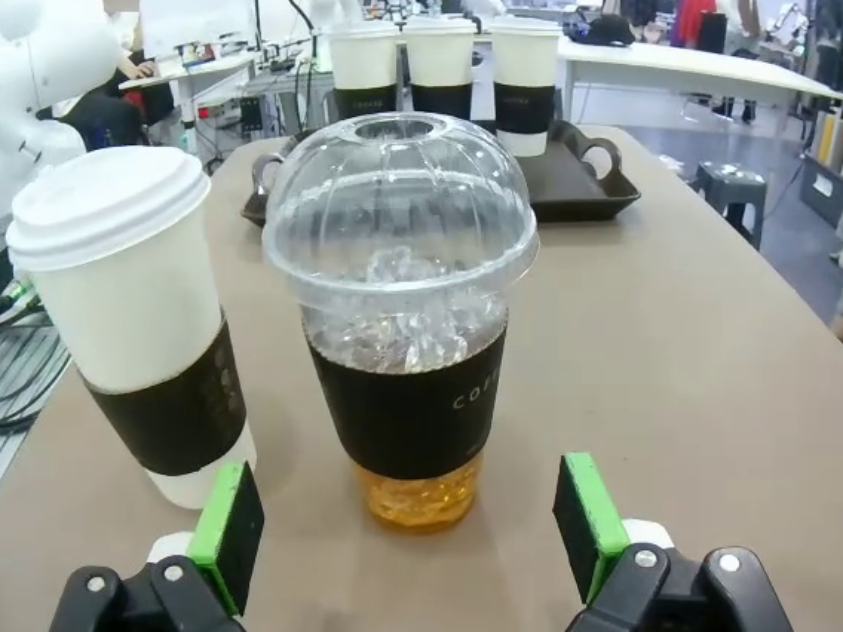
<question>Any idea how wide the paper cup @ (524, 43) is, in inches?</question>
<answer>2.8 in.</answer>
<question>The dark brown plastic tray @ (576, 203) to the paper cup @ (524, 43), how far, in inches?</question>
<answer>8.6 in.</answer>
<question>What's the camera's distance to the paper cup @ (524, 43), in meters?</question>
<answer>0.559 m.</answer>
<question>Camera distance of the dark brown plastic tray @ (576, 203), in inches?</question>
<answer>19.1 in.</answer>
